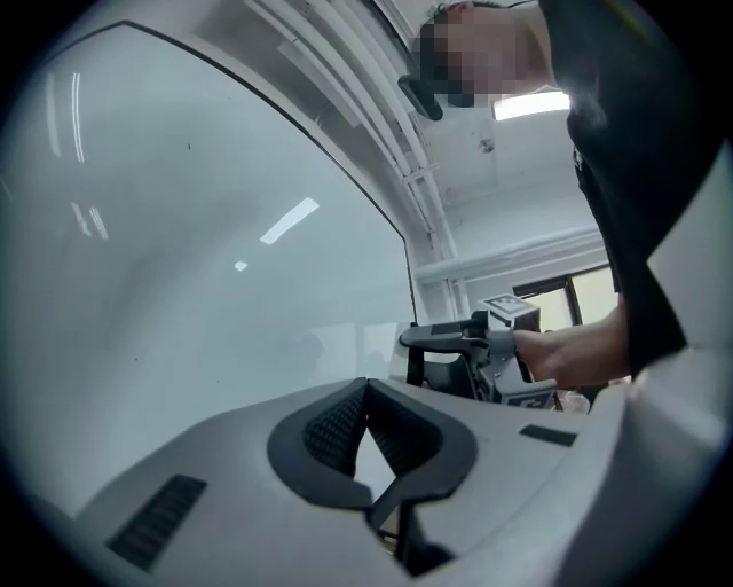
Camera-to-pixel column 482, row 214 range? Answer in a sentence. Relative to the camera, pixel column 482, row 214 sits at a depth of 2.05 metres.
Please tell me the depth of pixel column 520, row 226 as seen from the camera. Answer in a sentence. The range from the camera to pixel column 520, row 226 is 1.76 metres.
What distance separates pixel column 404, row 159 from the camera? Answer in a sentence. The depth at pixel column 404, row 159 is 1.33 metres.
What depth would a depth sensor at the camera report for pixel column 217, row 320? Answer in a sentence. From the look of it, pixel column 217, row 320 is 0.15 metres from the camera.
How far away from the viewer does pixel column 472, row 278 sit? Answer in a sentence. The depth at pixel column 472, row 278 is 2.11 metres.
